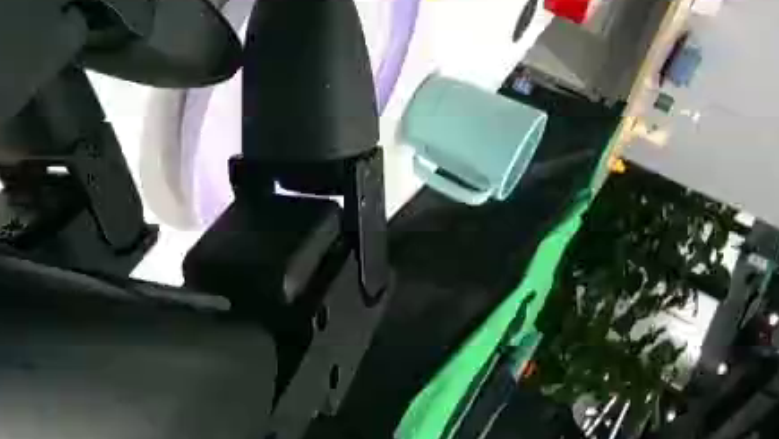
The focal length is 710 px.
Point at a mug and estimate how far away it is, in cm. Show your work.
Pixel: (477, 137)
Edge pixels: (402, 118), (527, 167)
Span in pixels = sqrt((527 - 402)**2 + (167 - 118)**2) = 134 px
Actual span ~ 11.2 cm
Distance from the camera = focal length * actual span / span in pixels = 710 * 11.2 / 134 = 59.3 cm
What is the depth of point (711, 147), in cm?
226.7
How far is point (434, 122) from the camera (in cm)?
56.0
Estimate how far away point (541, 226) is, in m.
1.076
